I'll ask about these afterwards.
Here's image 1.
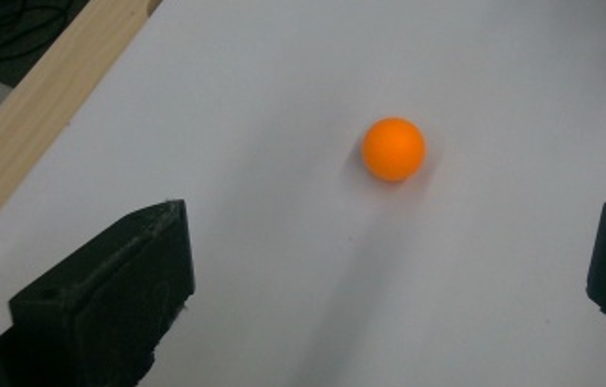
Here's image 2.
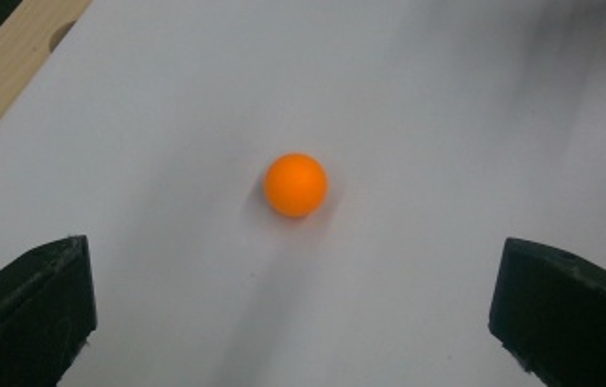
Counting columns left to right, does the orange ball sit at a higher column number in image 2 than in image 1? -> no
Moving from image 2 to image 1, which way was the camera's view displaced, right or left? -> left
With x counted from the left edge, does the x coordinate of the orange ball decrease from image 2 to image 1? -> no
